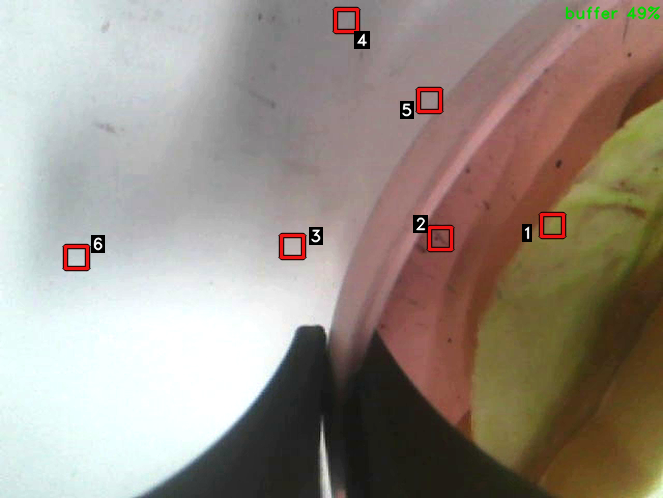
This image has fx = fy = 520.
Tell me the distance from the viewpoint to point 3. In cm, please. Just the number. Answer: 17.5
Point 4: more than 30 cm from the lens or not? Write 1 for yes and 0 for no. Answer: 0
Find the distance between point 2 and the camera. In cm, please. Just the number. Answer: 11.9
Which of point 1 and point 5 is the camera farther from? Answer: point 5
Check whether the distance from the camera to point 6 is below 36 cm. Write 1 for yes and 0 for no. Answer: 1
